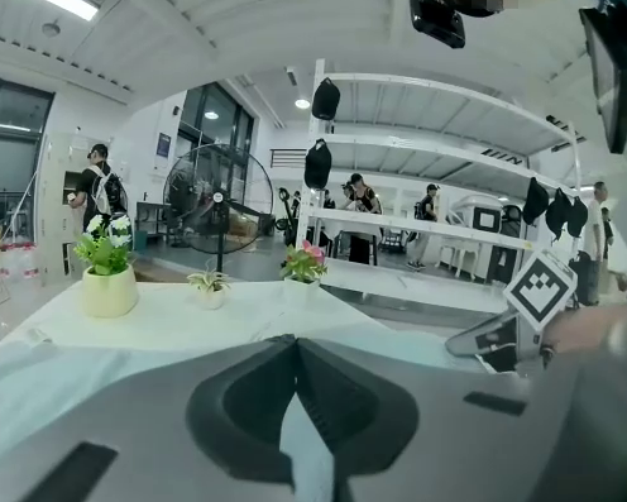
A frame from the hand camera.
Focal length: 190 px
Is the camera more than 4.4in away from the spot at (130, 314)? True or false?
true

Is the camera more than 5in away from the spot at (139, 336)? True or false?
true

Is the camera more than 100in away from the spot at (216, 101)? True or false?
true

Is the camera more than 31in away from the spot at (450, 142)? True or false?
true

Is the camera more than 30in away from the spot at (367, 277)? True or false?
true

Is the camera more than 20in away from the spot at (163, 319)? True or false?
false

